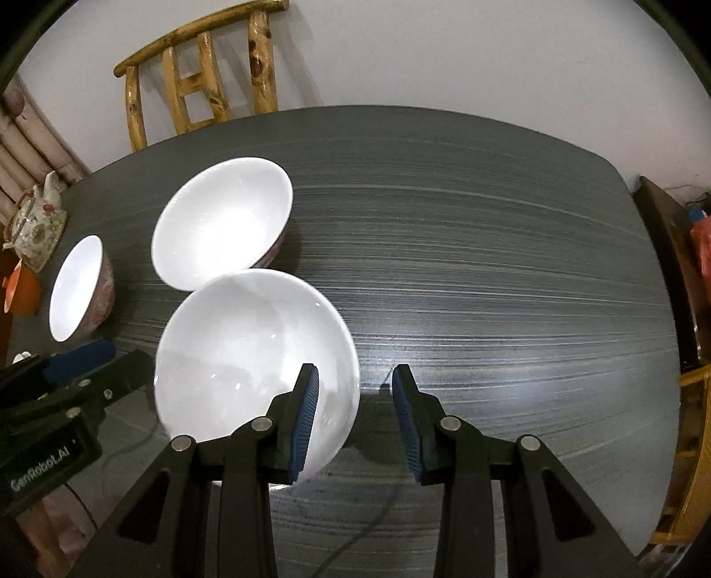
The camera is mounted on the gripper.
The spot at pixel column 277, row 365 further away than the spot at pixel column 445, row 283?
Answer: No
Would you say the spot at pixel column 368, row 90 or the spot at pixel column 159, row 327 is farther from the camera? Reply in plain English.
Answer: It's the spot at pixel column 368, row 90.
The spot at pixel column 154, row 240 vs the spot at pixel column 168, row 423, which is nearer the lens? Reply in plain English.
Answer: Looks like the spot at pixel column 168, row 423.
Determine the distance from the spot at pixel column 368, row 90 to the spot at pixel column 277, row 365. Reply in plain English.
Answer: Approximately 48.6 cm.
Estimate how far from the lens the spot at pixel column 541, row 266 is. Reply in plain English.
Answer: About 18.8 cm.
